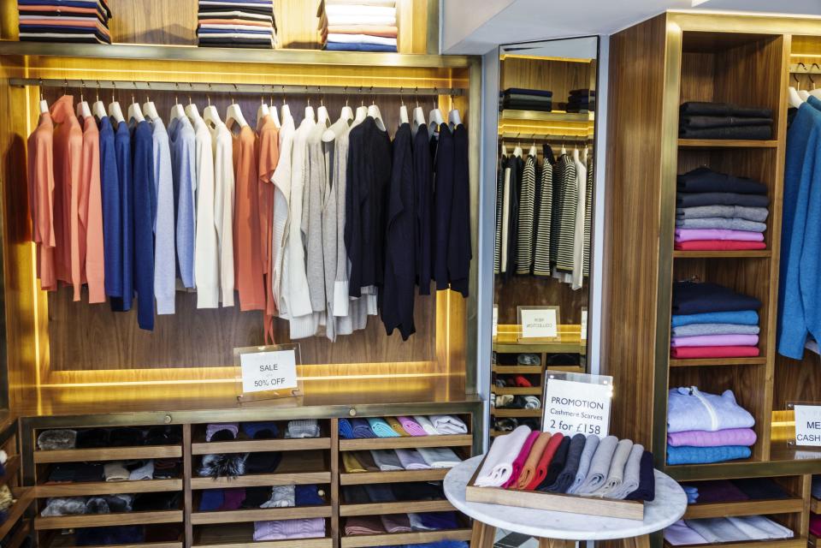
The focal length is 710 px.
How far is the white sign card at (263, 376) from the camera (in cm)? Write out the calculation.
Endpoints: (235, 360), (298, 360)
Physical size: about 27.2 cm
Apparent size = 298 - 235 = 63 px
Distance from the camera = focal length * physical size / apparent size = 710 * 27.2 / 63 = 306.5 cm
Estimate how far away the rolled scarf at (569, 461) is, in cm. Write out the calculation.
Endpoints: (582, 434), (558, 493)
Physical size: about 18.5 cm
Apparent size = sqrt((582 - 558)^2 + (493 - 434)^2) = 64 px
Distance from the camera = focal length * physical size / apparent size = 710 * 18.5 / 64 = 205.2 cm
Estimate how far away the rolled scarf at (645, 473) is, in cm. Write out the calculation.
Endpoints: (650, 452), (633, 500)
Physical size: about 14.7 cm
Apparent size = sqrt((650 - 633)^2 + (500 - 452)^2) = 51 px
Distance from the camera = focal length * physical size / apparent size = 710 * 14.7 / 51 = 204.6 cm
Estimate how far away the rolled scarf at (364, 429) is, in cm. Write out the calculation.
Endpoints: (350, 420), (375, 437)
Physical size: about 12.8 cm
Apparent size = sqrt((375 - 350)^2 + (437 - 420)^2) = 30 px
Distance from the camera = focal length * physical size / apparent size = 710 * 12.8 / 30 = 302.9 cm
